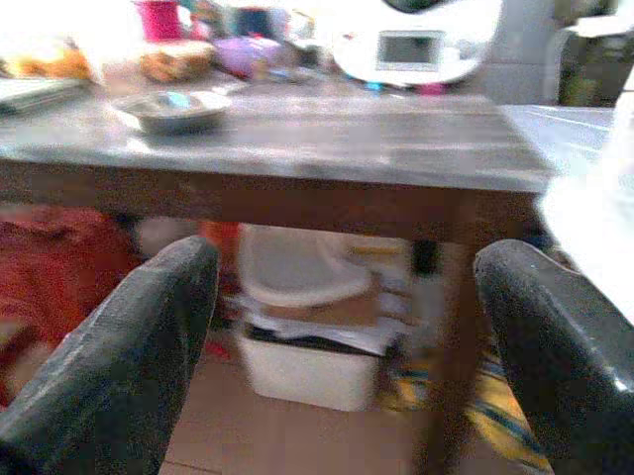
Input: How much distance separates the camera from the surface at 192,194?
Output: Around 45.6 cm
Input: The steel bowl at 169,108 — depth?
Output: Around 53.2 cm
Input: Estimate, in the real 3D scene, the distance from the steel bowl at 169,108 to the surface at 193,149.
Output: Around 12.9 cm
Input: I want to know how far the surface at 110,36 is from the surface at 569,364.
Output: Around 83.0 cm
Input: Which one's nearer, the surface at 110,36 or the surface at 485,220?
Output: The surface at 485,220
Input: How much more depth does the surface at 28,65 have than the surface at 390,164?
Output: Around 41.4 cm
Input: Say the depth of the surface at 569,364.
Output: Around 6.5 cm
